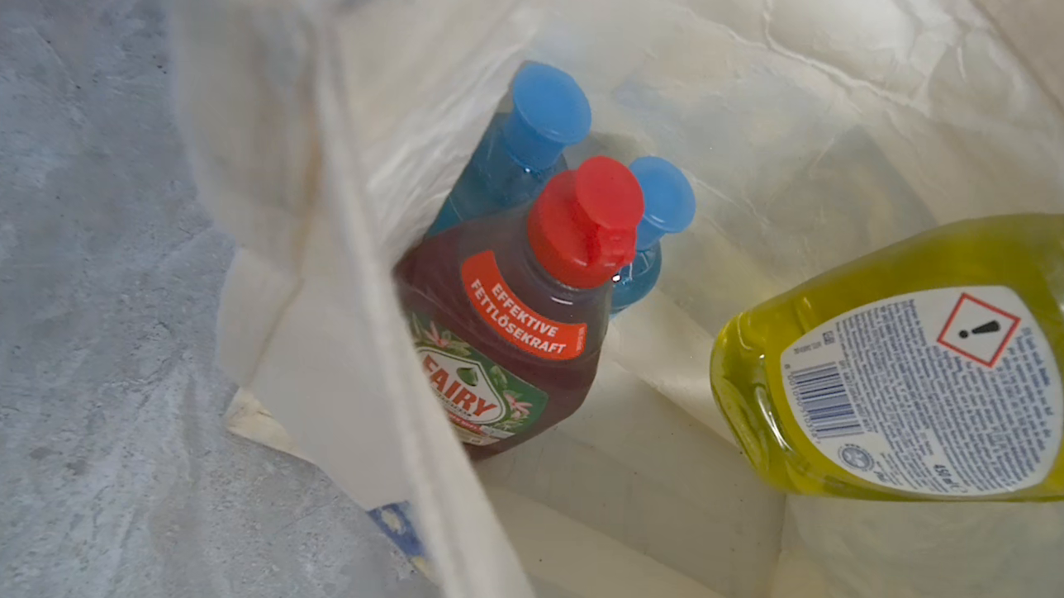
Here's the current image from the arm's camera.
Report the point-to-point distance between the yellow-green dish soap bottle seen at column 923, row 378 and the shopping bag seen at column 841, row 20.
12.0 centimetres.

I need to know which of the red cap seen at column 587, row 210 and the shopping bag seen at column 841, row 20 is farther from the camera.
The shopping bag.

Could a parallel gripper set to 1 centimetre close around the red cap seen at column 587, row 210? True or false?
False.

